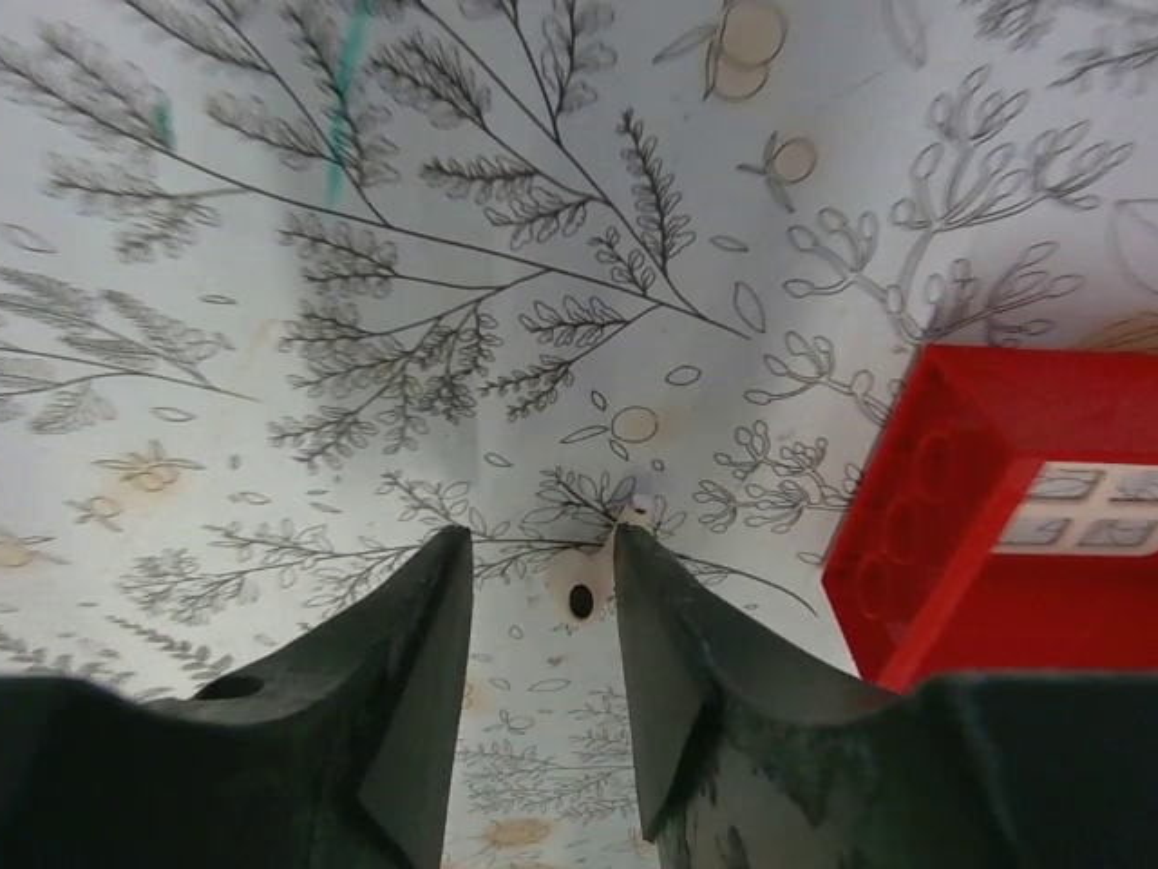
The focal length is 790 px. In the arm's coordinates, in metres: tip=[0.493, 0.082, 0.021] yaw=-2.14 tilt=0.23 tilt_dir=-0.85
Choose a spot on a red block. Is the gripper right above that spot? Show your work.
Red block: pixel (1128, 601)
Where the gripper would land: (538, 490)
Offset right in the image ~ 0.135 m
Offset up in the image ~ -0.033 m
Image right, in the arm's axes = (cos(yaw), sin(yaw)) = (cos(-2.14), sin(-2.14)) = (-0.539, -0.842)
Image up, in the arm's axes = (-sin(yaw), cos(yaw)) = (0.842, -0.539)
Move = offset right * image right + offset up * image up = 0.135 * (-0.539, -0.842) + (-0.033) * (0.842, -0.539) = (-0.101, -0.096) m
New position = tip + move = (0.493, 0.082) + (-0.101, -0.096) = (0.392, -0.014) m
Distance to move = sqrt((-0.101)**2 + (-0.096)**2) = 0.139 m
Lined up (within 0.02 m)? 0.139 >= 0.02, so no
